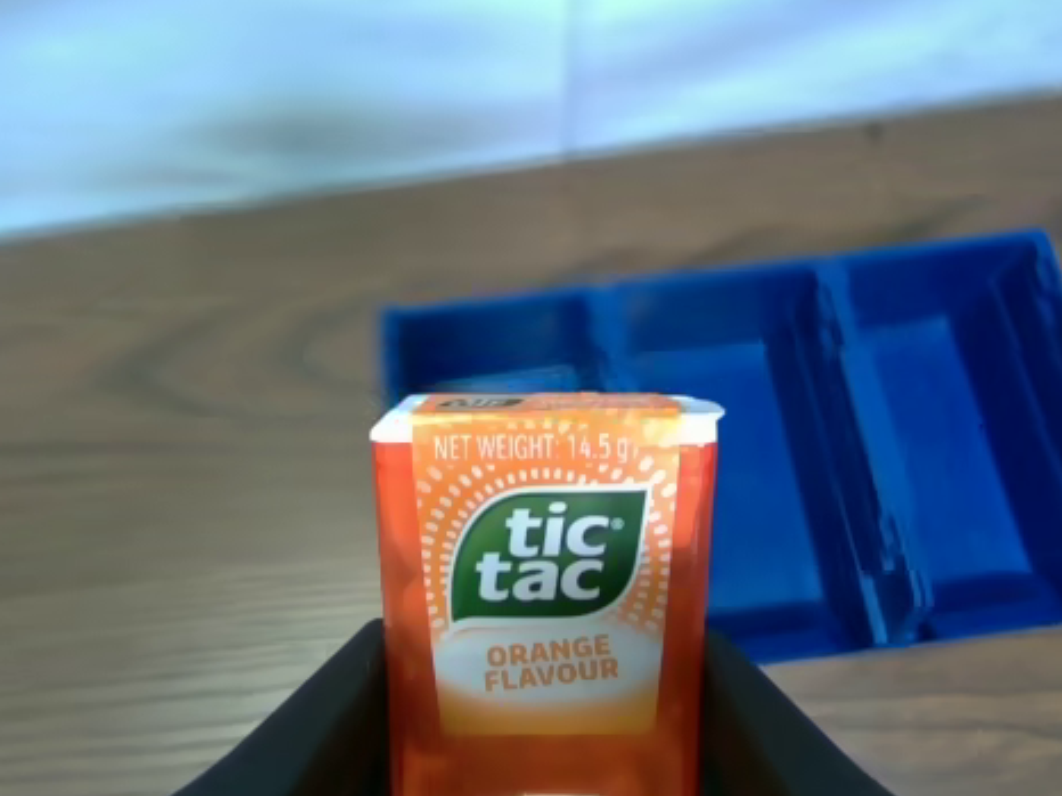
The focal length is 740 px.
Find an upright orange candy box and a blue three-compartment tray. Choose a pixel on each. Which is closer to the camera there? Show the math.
Upright orange candy box: pixel (545, 585), depth: about 7.7 cm
Blue three-compartment tray: pixel (978, 614), depth: about 32.7 cm
Comparison: 7.7 < 32.7
Answer: upright orange candy box
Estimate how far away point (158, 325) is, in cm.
39.4
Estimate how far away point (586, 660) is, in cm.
7.8
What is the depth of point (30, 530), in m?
0.360
